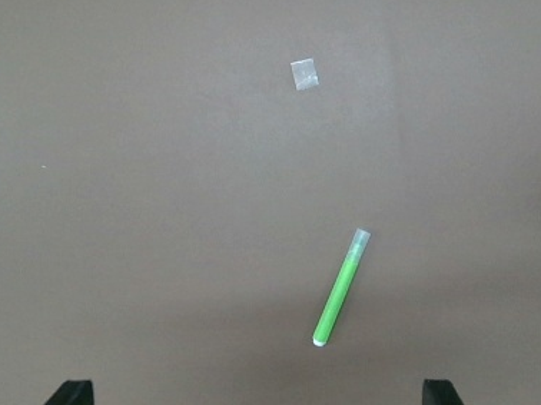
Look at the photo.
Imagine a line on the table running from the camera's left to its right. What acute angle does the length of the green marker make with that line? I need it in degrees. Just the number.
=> 68
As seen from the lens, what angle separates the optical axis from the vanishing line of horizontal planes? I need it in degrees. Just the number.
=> 83
